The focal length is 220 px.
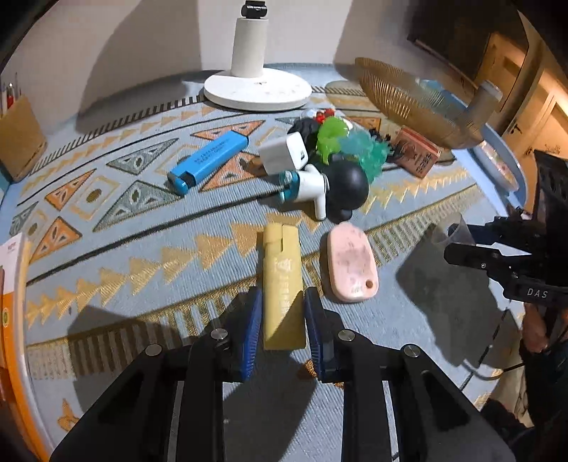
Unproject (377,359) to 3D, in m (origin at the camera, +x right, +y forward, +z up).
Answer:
(0.033, 0.061, -0.042)

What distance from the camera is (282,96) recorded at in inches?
9.30

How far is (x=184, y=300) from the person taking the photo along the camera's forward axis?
11.9cm

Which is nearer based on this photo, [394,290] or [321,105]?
[394,290]

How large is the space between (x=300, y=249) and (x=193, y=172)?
0.331 feet

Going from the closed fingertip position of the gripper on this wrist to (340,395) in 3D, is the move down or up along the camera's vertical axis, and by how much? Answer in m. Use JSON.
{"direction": "down", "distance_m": 0.060}

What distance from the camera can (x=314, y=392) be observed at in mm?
103

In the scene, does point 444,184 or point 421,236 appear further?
point 444,184

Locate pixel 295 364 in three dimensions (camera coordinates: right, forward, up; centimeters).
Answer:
(0.8, 11.1, -7.3)

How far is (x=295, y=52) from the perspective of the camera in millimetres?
304

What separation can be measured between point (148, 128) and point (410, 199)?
0.303 metres

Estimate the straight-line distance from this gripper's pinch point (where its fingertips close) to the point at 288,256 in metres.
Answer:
0.024

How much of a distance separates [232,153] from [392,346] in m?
0.199

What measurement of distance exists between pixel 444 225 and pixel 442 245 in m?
0.022

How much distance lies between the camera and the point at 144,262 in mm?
126

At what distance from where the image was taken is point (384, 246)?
6.35 inches

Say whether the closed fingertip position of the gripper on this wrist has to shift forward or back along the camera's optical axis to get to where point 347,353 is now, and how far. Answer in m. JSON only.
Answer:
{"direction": "back", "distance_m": 0.062}

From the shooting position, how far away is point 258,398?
9.7 centimetres

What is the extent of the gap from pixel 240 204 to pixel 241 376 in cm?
12.3

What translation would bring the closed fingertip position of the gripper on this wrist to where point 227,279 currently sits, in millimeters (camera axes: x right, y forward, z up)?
(-33, 0, 9)

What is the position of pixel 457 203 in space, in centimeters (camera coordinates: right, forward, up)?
(23.1, 21.6, 4.5)

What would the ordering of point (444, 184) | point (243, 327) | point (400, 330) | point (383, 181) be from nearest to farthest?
point (243, 327) → point (400, 330) → point (383, 181) → point (444, 184)

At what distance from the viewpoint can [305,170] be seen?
164 mm

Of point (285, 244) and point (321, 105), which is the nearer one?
point (285, 244)

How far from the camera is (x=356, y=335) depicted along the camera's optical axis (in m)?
0.076

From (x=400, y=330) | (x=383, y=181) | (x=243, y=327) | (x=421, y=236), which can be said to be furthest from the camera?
(x=383, y=181)

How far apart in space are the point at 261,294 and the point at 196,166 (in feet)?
0.363
